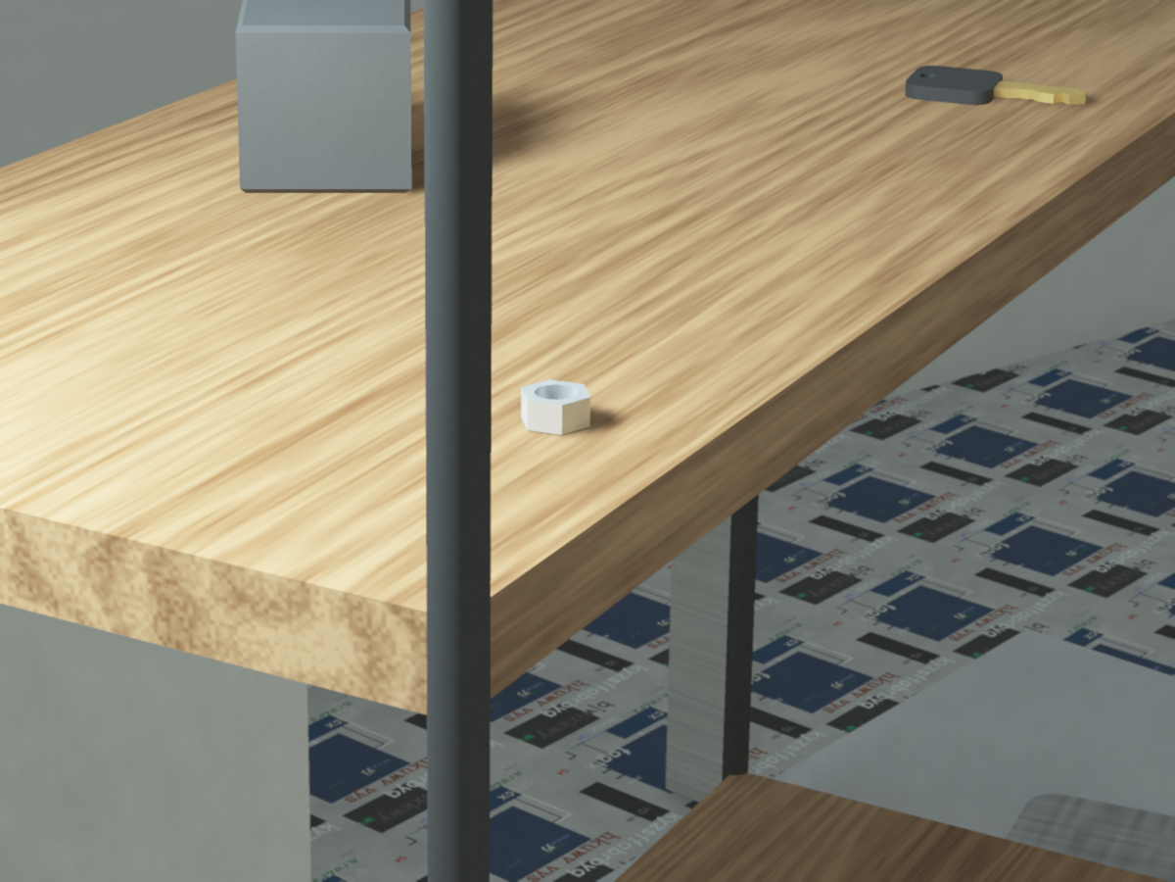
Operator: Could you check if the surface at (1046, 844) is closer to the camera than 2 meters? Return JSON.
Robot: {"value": true}
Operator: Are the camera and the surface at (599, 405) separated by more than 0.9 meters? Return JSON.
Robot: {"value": false}
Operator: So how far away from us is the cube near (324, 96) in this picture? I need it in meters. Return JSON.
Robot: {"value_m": 0.565}
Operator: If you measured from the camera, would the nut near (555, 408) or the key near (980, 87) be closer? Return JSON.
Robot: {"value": "nut"}
